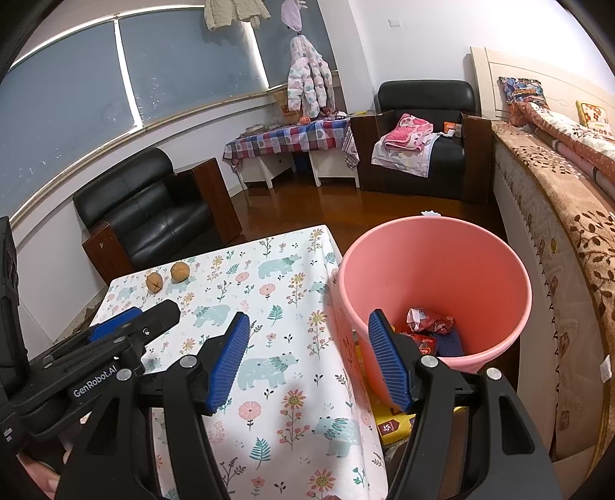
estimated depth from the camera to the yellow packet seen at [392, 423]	280 millimetres.
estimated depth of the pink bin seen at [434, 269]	321 millimetres.
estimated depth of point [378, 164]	1350 millimetres.
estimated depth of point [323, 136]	1509 millimetres.
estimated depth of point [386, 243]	305 millimetres.
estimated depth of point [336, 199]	1614 millimetres.
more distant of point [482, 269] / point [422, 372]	Point [482, 269].
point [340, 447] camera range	133 millimetres.
